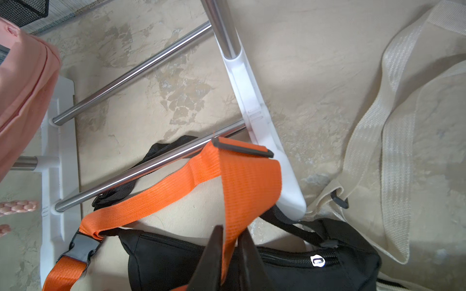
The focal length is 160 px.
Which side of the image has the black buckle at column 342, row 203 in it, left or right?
right
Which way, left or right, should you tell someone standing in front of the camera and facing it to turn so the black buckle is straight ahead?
left
